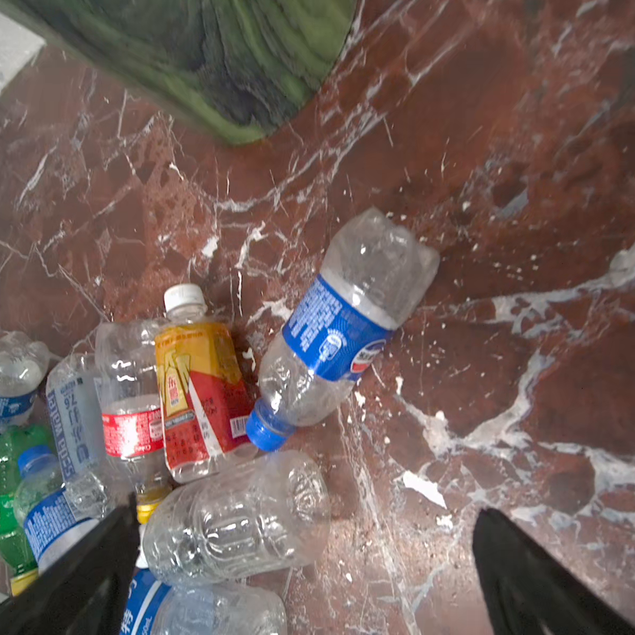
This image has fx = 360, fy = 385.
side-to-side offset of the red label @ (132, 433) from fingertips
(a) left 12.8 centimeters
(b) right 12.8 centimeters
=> a
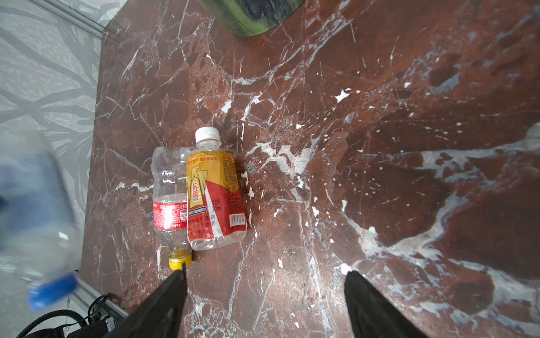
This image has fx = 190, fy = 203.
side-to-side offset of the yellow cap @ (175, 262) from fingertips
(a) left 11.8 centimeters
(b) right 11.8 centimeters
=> a
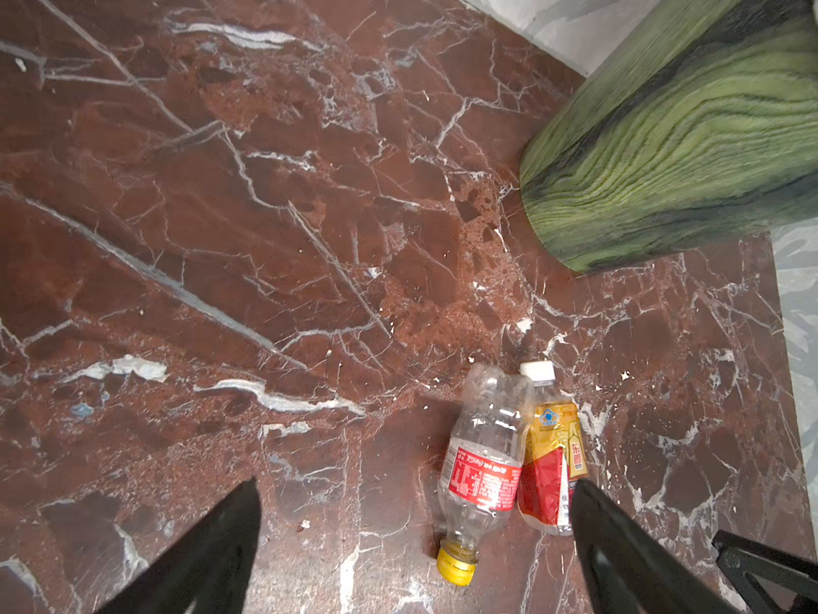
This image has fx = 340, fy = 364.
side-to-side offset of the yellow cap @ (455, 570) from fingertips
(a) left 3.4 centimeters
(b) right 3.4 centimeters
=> b
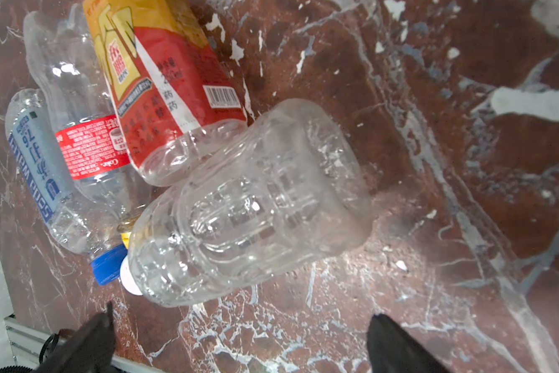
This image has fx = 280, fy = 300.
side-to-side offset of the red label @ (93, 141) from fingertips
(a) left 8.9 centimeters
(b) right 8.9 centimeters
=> a
